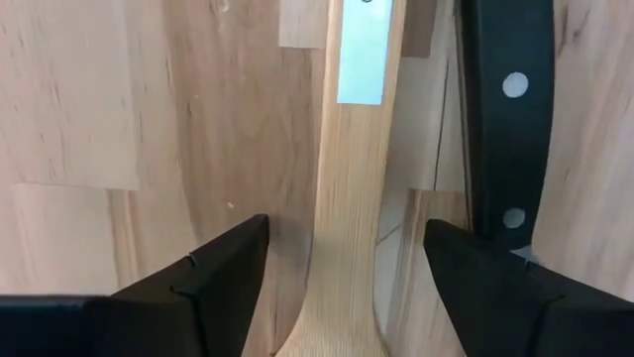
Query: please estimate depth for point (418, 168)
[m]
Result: Its depth is about 0.098 metres.
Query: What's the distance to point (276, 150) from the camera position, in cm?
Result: 9.7 centimetres from the camera.
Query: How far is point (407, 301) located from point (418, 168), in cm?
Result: That's roughly 4.8 centimetres.
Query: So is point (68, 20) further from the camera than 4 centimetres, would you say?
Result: yes
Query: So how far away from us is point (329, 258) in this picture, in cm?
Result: Roughly 9.6 centimetres from the viewpoint.
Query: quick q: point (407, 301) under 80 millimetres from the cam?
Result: no
